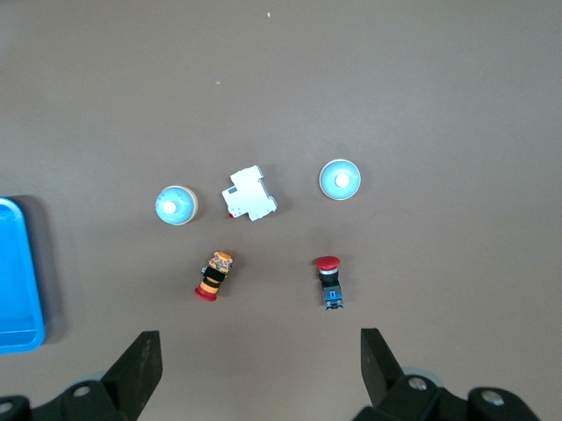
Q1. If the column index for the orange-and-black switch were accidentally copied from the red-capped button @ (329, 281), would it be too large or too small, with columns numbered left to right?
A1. too large

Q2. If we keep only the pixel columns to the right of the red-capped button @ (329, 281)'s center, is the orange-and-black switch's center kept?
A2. no

